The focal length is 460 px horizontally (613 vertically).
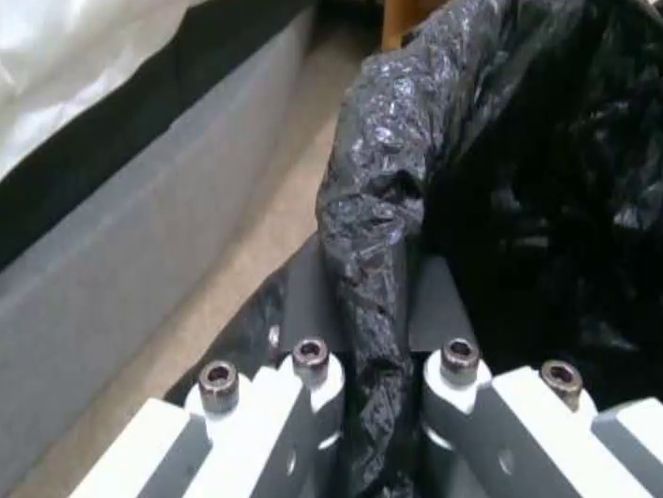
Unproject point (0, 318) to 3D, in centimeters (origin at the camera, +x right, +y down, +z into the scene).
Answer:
(-29.1, 4.5, 39.5)

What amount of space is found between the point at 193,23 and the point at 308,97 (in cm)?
54.1

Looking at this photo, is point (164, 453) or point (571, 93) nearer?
point (164, 453)

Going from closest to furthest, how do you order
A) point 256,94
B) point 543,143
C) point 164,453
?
point 164,453 → point 543,143 → point 256,94

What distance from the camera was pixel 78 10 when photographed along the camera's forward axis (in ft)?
1.15

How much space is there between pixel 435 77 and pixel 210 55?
554mm

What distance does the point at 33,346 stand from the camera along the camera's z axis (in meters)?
0.43

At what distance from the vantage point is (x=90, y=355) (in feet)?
1.67

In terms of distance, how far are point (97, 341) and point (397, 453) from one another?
1.651 ft

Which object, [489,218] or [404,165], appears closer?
[404,165]

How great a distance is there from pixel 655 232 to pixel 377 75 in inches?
5.31

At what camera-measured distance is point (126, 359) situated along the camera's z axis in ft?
1.87

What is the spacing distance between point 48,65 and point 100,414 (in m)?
0.32

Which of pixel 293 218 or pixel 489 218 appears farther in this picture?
pixel 293 218

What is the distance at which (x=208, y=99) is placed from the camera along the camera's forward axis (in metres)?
0.64

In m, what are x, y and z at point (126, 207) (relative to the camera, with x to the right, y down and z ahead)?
(-0.227, -0.035, 0.502)

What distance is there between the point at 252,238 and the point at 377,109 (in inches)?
25.44

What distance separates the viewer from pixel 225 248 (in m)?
0.73

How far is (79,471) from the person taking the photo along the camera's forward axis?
492 mm

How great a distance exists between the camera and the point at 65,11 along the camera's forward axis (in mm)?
340

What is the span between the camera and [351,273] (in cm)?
10.7

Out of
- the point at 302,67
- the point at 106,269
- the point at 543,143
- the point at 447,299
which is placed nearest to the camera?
the point at 447,299

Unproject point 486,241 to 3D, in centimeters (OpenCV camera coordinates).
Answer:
(6.4, -0.2, 19.3)
